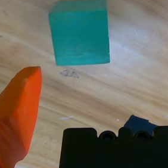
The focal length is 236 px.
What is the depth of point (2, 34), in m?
0.208
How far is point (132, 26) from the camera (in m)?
0.202
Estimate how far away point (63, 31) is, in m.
0.164
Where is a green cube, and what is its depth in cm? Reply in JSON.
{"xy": [79, 31], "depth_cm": 16.4}
